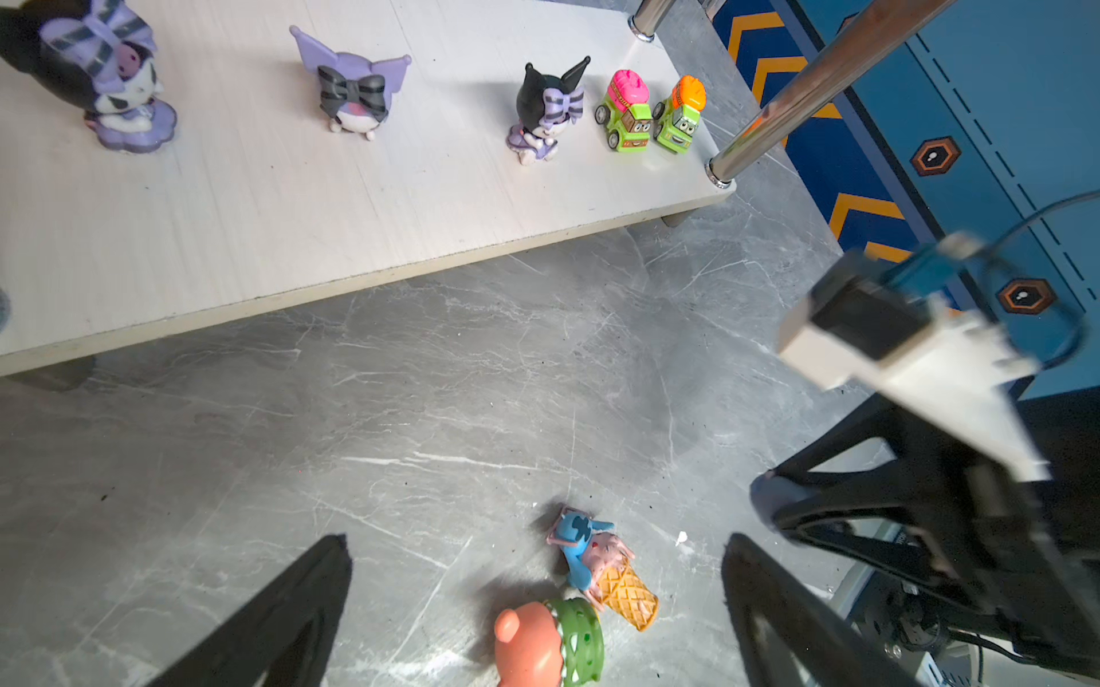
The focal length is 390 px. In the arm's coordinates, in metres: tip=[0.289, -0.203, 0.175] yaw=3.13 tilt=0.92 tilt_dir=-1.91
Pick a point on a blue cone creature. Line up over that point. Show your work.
Blue cone creature: pixel (600, 565)
Going straight down, the gripper lands at: (425, 528)
Gap right in the picture ≈ 0.100 m
Gap up in the picture ≈ -0.021 m
Picture right, in the arm's axes = (cos(yaw), sin(yaw)) = (cos(3.13), sin(3.13)) = (-1.000, 0.012)
Picture up, in the arm's axes = (-sin(yaw), cos(yaw)) = (-0.012, -1.000)
Move = gap right × picture right + gap up × picture up = 0.100 × (-1.000, 0.012) + (-0.021) × (-0.012, -1.000) = (-0.100, 0.022) m
New position = tip + move = (0.289, -0.203) + (-0.100, 0.022) = (0.189, -0.181) m
Distance to move = √((-0.100)² + 0.022²) = 0.102 m
Already lined up (within 0.02 m)? 0.102 ≥ 0.02, so no
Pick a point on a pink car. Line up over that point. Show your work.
Pink car: pixel (625, 113)
Going straight down, the gripper lands at: (425, 528)
Gap right in the picture ≈ 0.106 m
Gap up in the picture ≈ 0.266 m
Picture right, in the arm's axes = (cos(yaw), sin(yaw)) = (cos(3.13), sin(3.13)) = (-1.000, 0.012)
Picture up, in the arm's axes = (-sin(yaw), cos(yaw)) = (-0.012, -1.000)
Move = gap right × picture right + gap up × picture up = 0.106 × (-1.000, 0.012) + 0.266 × (-0.012, -1.000) = (-0.109, -0.265) m
New position = tip + move = (0.289, -0.203) + (-0.109, -0.265) = (0.180, -0.468) m
Distance to move = √((-0.109)² + (-0.265)²) = 0.287 m
Already lined up (within 0.02 m)? 0.287 ≥ 0.02, so no
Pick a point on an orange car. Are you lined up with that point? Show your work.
Orange car: pixel (678, 116)
Going straight down, the gripper lands at: (425, 528)
Gap right in the picture ≈ 0.158 m
Gap up in the picture ≈ 0.286 m
Picture right, in the arm's axes = (cos(yaw), sin(yaw)) = (cos(3.13), sin(3.13)) = (-1.000, 0.012)
Picture up, in the arm's axes = (-sin(yaw), cos(yaw)) = (-0.012, -1.000)
Move = gap right × picture right + gap up × picture up = 0.158 × (-1.000, 0.012) + 0.286 × (-0.012, -1.000) = (-0.161, -0.284) m
New position = tip + move = (0.289, -0.203) + (-0.161, -0.284) = (0.128, -0.487) m
Distance to move = √((-0.161)² + (-0.284)²) = 0.326 m
Lined up (within 0.02 m)? 0.326 ≥ 0.02, so no
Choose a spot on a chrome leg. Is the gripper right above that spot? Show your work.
Chrome leg: pixel (791, 101)
Going straight down, the gripper lands at: (425, 528)
Gap right in the picture ≈ 0.217 m
Gap up in the picture ≈ 0.272 m
Picture right, in the arm's axes = (cos(yaw), sin(yaw)) = (cos(3.13), sin(3.13)) = (-1.000, 0.012)
Picture up, in the arm's axes = (-sin(yaw), cos(yaw)) = (-0.012, -1.000)
Move = gap right × picture right + gap up × picture up = 0.217 × (-1.000, 0.012) + 0.272 × (-0.012, -1.000) = (-0.220, -0.269) m
New position = tip + move = (0.289, -0.203) + (-0.220, -0.269) = (0.069, -0.472) m
Distance to move = √((-0.220)² + (-0.269)²) = 0.348 m
Lined up (within 0.02 m)? 0.348 ≥ 0.02, so no
